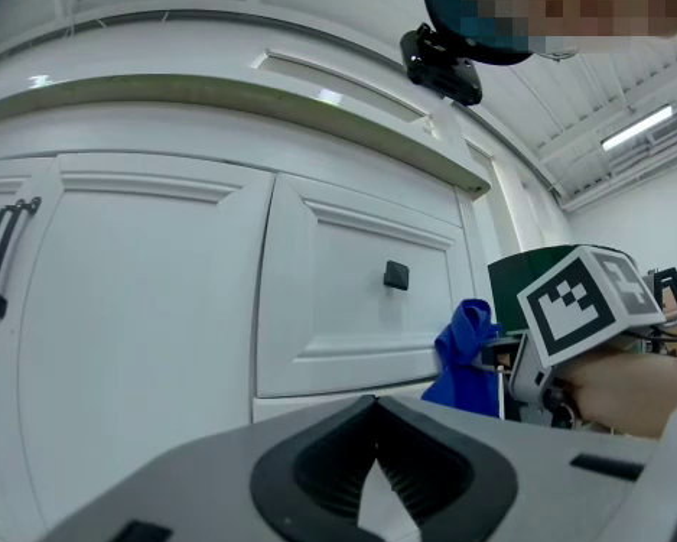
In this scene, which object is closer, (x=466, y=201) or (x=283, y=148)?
(x=283, y=148)

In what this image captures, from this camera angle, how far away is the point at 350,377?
19.0 centimetres

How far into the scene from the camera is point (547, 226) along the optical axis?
2211 millimetres

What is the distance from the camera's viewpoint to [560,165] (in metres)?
2.19

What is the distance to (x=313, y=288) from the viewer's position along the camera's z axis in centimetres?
21.2

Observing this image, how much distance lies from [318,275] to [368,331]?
0.08 metres

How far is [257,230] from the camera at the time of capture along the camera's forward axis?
0.688 ft

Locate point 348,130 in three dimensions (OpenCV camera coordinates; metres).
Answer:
(0.009, -0.198, 0.286)

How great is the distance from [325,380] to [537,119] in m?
3.66

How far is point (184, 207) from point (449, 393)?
32.5cm

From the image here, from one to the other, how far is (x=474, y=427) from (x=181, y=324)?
21.2cm

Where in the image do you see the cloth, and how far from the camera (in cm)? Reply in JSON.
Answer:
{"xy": [464, 354], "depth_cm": 19.1}

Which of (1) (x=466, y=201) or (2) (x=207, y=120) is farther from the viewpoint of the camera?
(1) (x=466, y=201)

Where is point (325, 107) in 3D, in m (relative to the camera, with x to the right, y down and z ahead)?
(-0.023, -0.212, 0.257)

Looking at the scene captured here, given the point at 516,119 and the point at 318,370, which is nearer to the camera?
the point at 318,370

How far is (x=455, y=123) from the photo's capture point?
1.74m

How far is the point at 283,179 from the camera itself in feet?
0.78

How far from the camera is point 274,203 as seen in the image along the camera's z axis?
22.4 centimetres
